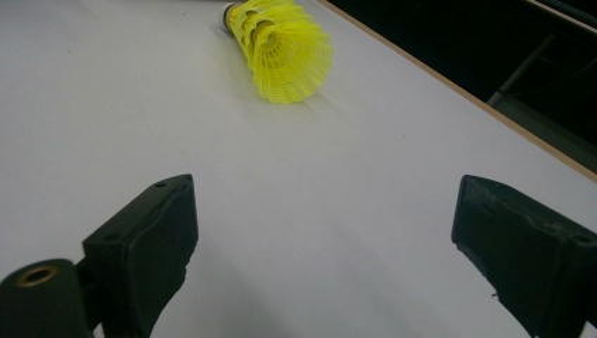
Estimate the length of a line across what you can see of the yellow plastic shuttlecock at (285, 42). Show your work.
Actual size ≈ 6.1 cm
Opposite edges: (248, 62), (318, 26)
Size in the image = √((318 − 248)² + (62 − 26)²) = 79 px
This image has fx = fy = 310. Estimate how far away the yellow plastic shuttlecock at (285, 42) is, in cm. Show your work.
Distance from the camera = focal length × actual size ÷ size in the image = 310 × 6.1 ÷ 79 = 23.9 cm
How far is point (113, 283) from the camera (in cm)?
6.0
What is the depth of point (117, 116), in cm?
18.1
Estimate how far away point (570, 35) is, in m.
0.860
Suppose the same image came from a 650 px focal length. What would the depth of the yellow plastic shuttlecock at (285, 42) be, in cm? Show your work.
Distance from the camera = focal length × actual size ÷ size in the image = 650 × 6.1 ÷ 79 = 50.2 cm
